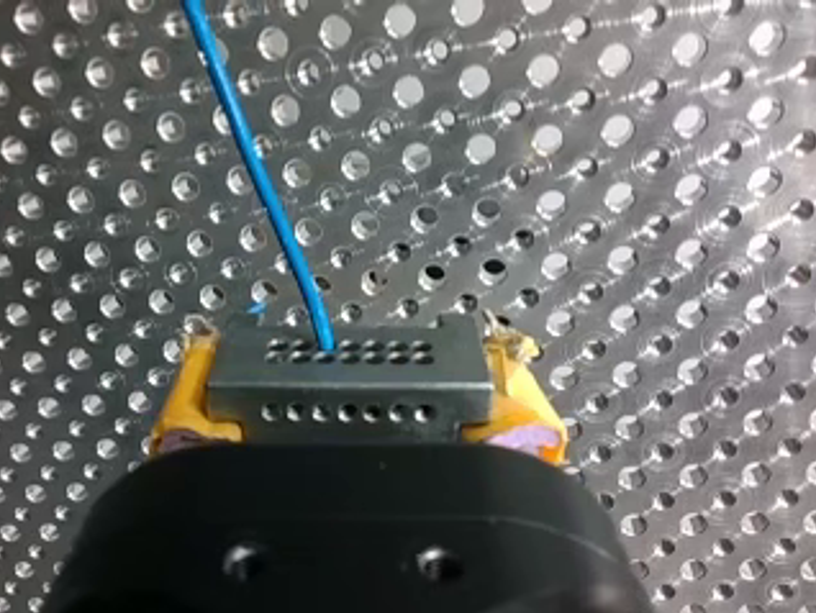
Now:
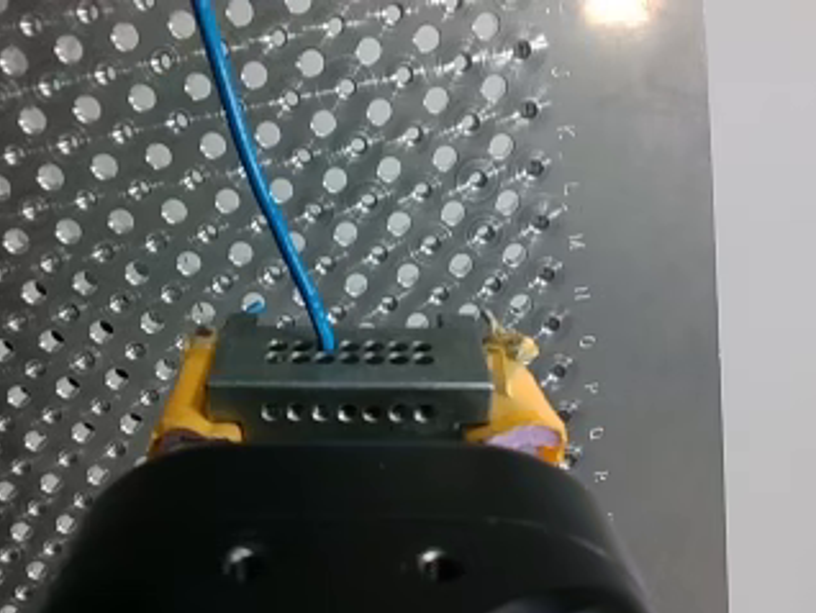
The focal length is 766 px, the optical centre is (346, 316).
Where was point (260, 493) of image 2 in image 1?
on the gripper
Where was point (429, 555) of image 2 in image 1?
on the gripper
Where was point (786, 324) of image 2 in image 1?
out of view
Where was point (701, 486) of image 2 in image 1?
out of view
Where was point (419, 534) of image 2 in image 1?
on the gripper
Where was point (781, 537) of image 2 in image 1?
out of view
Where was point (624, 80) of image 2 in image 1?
out of view
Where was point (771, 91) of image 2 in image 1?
out of view
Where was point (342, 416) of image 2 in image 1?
moved
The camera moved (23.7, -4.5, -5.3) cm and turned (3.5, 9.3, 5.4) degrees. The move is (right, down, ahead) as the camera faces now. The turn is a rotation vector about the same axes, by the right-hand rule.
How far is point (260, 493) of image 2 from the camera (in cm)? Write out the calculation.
In image 1: it moves with the camera, so can't triangulate
Estimated depth ≈ 8.0 cm
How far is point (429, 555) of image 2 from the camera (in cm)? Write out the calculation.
In image 1: it moves with the camera, so can't triangulate
Estimated depth ≈ 7.2 cm
